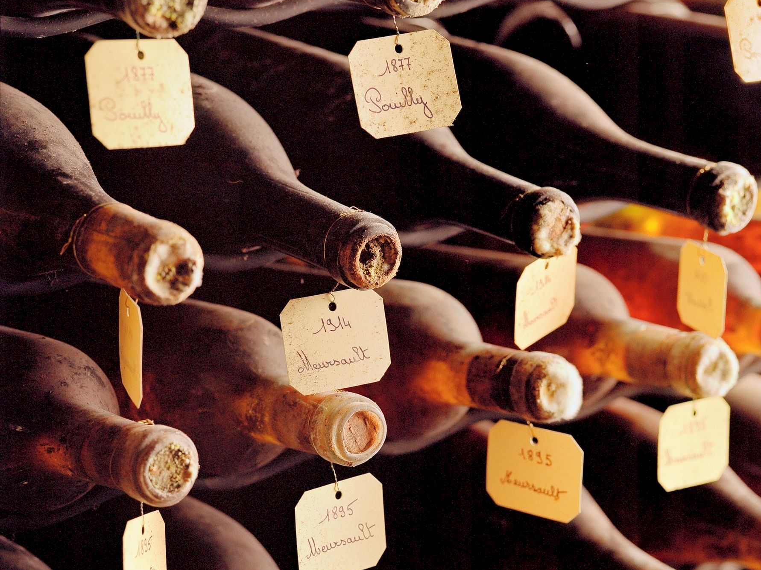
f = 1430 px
1. The point at column 665, row 369 is how far from the camera, in cm? Number only.
67.5
2. Who's farther from the camera here, the octagonal paper tag located at column 404, row 83 or the amber glass wine bottle located at column 586, row 324?
amber glass wine bottle
3. What is the depth value of the dusty wine bottle located at column 389, row 162, in cm? Number only.
65.4
4. The wine bottle located at column 427, row 356 closer than 100 cm to the lens? Write 1 for yes and 0 for no.
1
